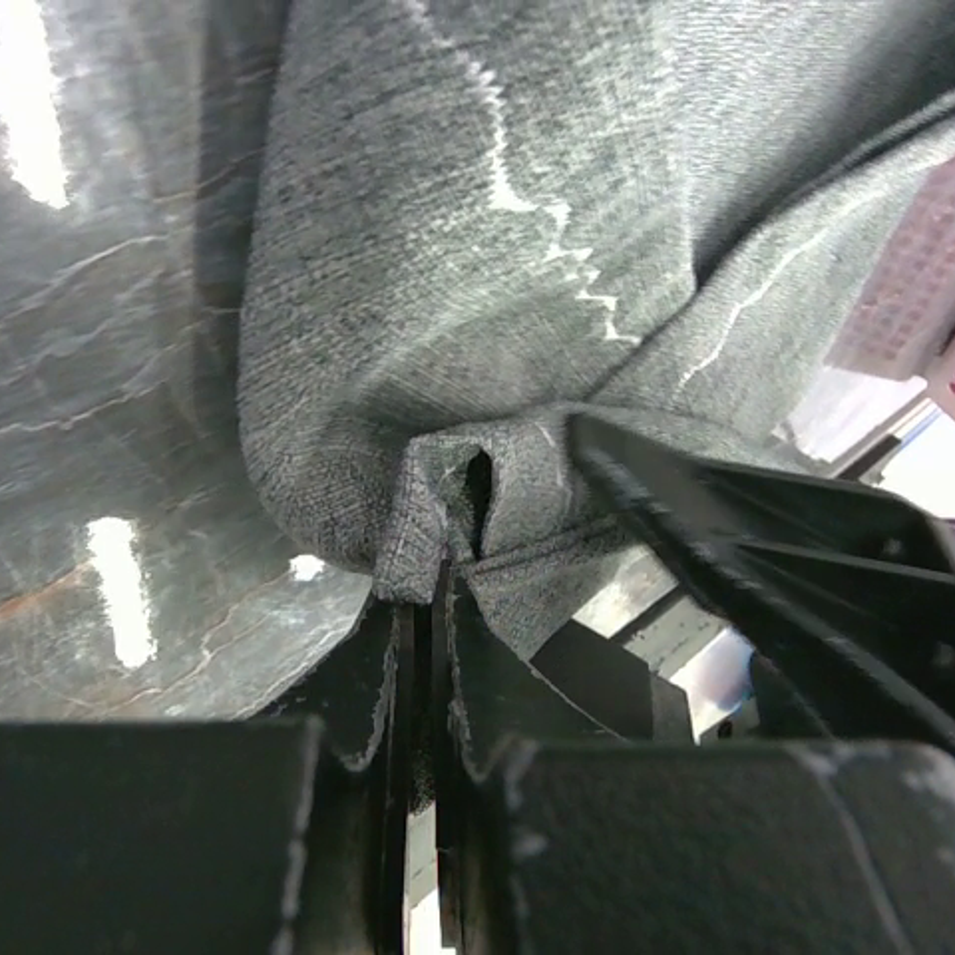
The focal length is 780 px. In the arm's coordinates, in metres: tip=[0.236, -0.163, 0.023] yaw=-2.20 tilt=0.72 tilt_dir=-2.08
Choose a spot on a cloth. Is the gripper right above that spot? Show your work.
Cloth: pixel (532, 209)
Going straight down, the gripper lands at: (362, 519)
Offset right in the image ≈ 0.024 m
Offset up in the image ≈ 0.066 m
Image right, in the arm's axes = (cos(yaw), sin(yaw)) = (cos(-2.20), sin(-2.20)) = (-0.589, -0.808)
Image up, in the arm's axes = (-sin(yaw), cos(yaw)) = (0.808, -0.589)
Move = offset right · image right + offset up · image up = 0.024 · (-0.589, -0.808) + 0.066 · (0.808, -0.589) = (0.039, -0.058) m
Goal = tip + move = (0.236, -0.163) + (0.039, -0.058) = (0.275, -0.221) m
Distance to move = √(0.039² + (-0.058)²) = 0.070 m
Lined up (within 0.02 m)? 0.070 ≥ 0.02, so no
